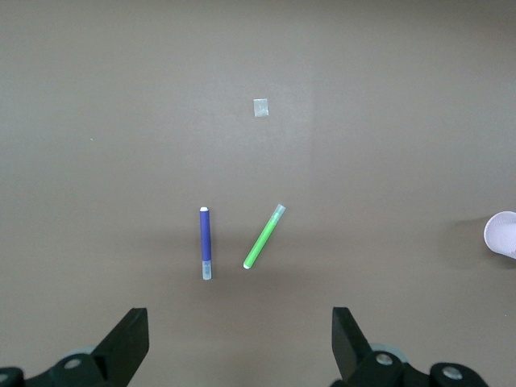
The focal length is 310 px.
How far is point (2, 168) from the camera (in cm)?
53.1
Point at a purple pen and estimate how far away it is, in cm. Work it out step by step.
Location: (205, 213)
Endpoints: (204, 207), (207, 279)
Span in pixels = √((207 - 204)² + (279 - 207)²) = 72 px
Actual span ≈ 13.0 cm
Depth = focal length · actual span / span in pixels = 310 · 13.0 / 72 = 56.0 cm
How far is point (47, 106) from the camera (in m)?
0.519
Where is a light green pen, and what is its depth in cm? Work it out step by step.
Location: (269, 227)
Endpoints: (245, 268), (282, 206)
Span in pixels = √((282 - 245)² + (268 - 206)²) = 72 px
Actual span ≈ 12.8 cm
Depth = focal length · actual span / span in pixels = 310 · 12.8 / 72 = 55.1 cm
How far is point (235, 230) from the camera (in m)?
0.552
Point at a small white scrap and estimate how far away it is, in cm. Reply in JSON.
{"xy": [260, 104], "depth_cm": 52.5}
